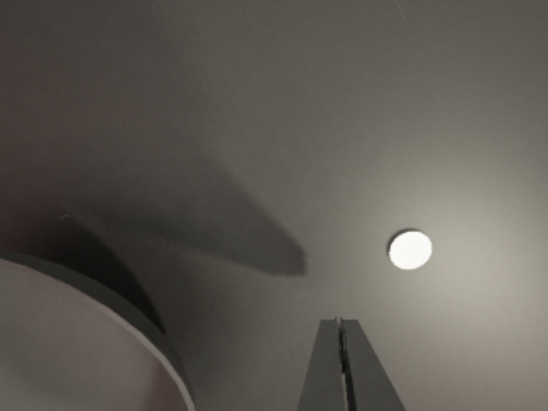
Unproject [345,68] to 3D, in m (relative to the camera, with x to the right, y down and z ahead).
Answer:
(0.028, -0.050, 0.115)

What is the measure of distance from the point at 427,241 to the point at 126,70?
0.466 ft

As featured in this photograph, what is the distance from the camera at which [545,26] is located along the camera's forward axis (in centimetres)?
10.2

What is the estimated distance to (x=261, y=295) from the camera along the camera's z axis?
15.1 cm

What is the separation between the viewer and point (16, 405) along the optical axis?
18.4 cm

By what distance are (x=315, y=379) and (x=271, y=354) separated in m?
0.09

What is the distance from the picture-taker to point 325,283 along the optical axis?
14.4 cm

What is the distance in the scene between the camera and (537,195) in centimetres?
11.8

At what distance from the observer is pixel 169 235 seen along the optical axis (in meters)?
0.15

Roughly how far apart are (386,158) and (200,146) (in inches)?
3.06

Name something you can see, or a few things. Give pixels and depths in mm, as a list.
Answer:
- bowl (26, 383): 183 mm
- coin (410, 249): 131 mm

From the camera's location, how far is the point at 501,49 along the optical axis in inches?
4.17

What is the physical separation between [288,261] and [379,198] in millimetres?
52

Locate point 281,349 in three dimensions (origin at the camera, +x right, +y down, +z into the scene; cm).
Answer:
(0.5, 8.3, 16.0)

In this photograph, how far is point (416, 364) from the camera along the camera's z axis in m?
0.15
